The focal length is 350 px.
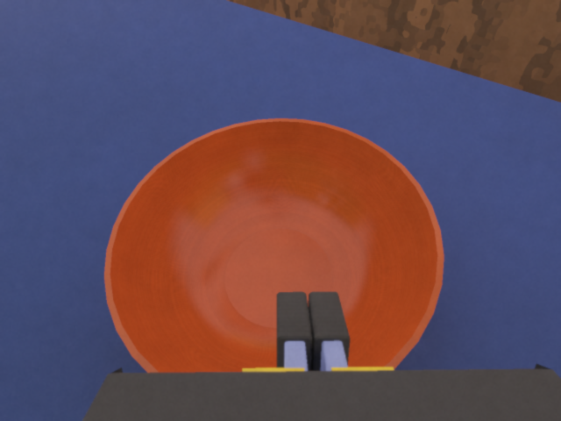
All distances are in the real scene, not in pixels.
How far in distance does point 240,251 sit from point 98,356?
108 mm

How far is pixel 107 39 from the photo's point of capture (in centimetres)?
43.6

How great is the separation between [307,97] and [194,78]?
127 millimetres

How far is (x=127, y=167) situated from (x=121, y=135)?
45 mm

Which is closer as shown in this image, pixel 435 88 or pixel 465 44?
pixel 435 88

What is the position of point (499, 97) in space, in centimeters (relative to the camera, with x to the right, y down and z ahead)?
(20.6, -10.6, 32.9)

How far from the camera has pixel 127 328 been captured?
0.540 ft

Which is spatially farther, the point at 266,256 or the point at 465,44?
the point at 465,44

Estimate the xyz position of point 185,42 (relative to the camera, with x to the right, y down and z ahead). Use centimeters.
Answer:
(-11.4, -20.2, 42.1)

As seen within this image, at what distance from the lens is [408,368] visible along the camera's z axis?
0.201 metres

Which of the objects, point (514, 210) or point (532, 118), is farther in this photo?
point (532, 118)

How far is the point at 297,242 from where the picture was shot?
0.815ft

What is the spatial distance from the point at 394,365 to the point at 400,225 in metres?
0.089

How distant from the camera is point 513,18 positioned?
19.13 inches

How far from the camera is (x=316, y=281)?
9.08 inches

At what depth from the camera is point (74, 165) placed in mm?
312

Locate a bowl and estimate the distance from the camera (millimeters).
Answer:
[266,240], 251 millimeters

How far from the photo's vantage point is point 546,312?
0.702 feet
